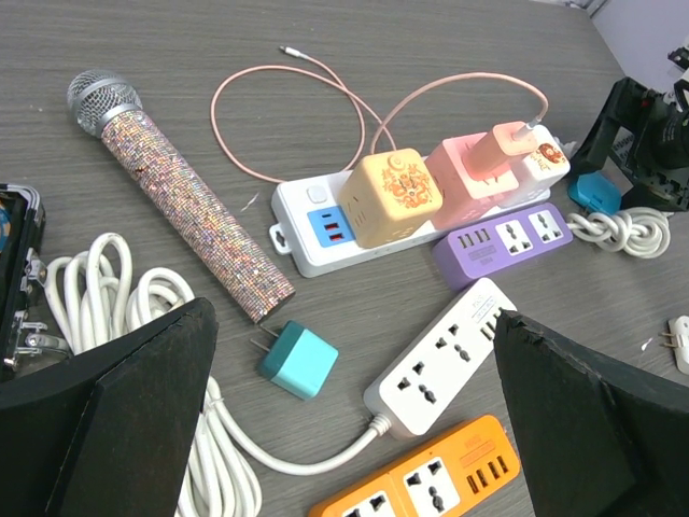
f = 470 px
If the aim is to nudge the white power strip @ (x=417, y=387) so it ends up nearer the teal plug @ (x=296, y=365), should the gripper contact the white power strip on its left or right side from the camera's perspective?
Right.
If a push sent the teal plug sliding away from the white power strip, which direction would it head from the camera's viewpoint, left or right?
Left.
